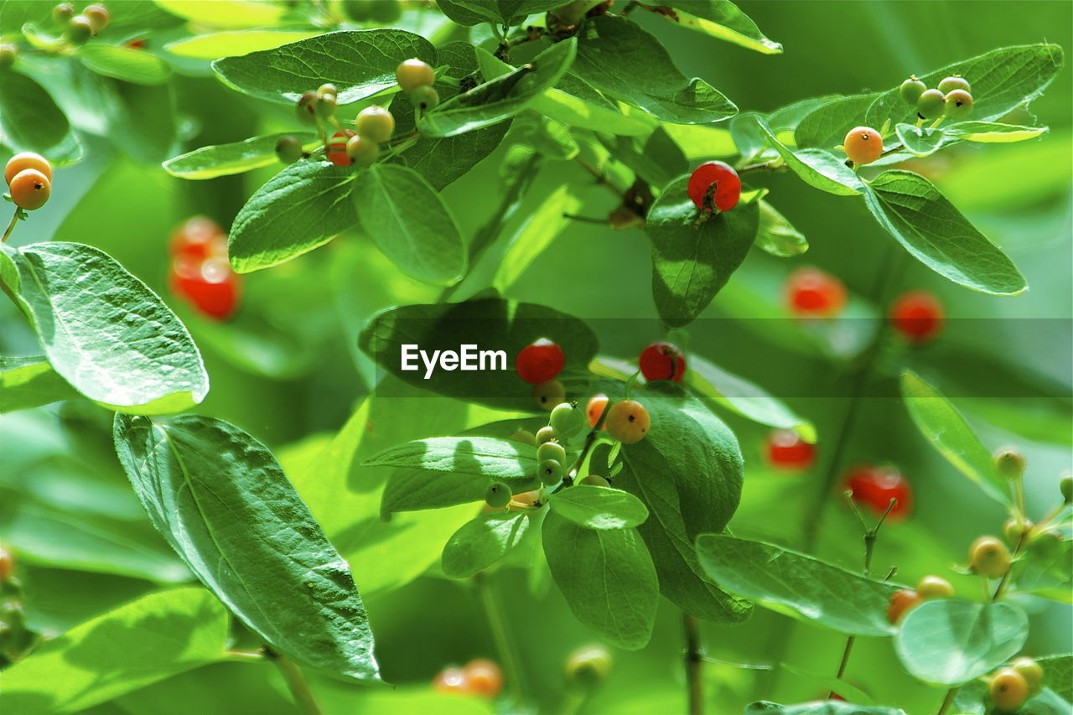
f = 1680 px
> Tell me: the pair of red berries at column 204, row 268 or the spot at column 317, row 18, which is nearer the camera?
spot at column 317, row 18
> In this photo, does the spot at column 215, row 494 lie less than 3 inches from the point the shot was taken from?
No
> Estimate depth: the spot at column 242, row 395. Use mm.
253
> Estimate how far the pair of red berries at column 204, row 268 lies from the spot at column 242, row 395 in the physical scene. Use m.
0.035
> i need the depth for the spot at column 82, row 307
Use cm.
12.2
